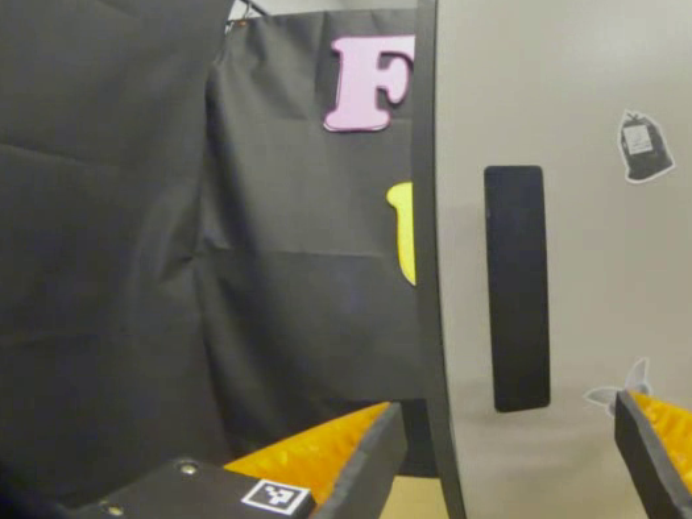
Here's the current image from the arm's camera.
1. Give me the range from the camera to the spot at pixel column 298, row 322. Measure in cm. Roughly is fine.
Approx. 95 centimetres
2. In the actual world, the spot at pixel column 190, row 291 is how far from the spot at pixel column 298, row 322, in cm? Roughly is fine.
Approx. 28 centimetres
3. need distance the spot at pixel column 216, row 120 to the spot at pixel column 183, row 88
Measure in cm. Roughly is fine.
Approx. 14 centimetres
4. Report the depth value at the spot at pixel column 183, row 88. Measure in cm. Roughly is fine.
Approx. 100 centimetres
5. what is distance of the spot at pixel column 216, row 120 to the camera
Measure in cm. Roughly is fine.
Approx. 105 centimetres
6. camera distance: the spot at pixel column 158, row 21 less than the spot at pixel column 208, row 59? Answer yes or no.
Yes
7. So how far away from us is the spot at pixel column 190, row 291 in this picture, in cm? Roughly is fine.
Approx. 98 centimetres
